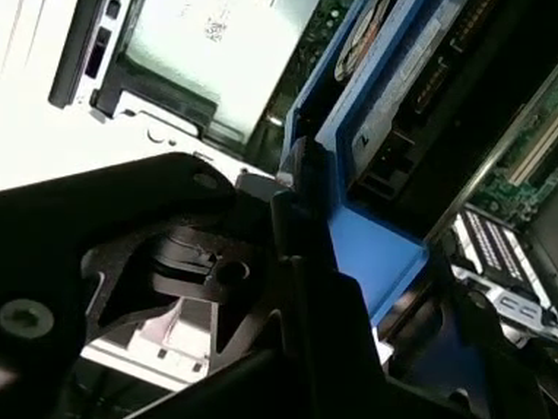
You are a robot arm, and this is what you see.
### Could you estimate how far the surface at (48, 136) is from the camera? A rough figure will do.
20 in

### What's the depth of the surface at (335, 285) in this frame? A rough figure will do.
4 in

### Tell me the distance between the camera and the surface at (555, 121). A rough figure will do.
17 in

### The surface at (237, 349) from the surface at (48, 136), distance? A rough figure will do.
18 in

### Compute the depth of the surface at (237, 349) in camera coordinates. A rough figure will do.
4 in

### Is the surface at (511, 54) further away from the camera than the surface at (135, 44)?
Nope

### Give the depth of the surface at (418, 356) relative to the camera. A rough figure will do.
5 in

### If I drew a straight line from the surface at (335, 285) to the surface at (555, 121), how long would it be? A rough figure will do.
16 in

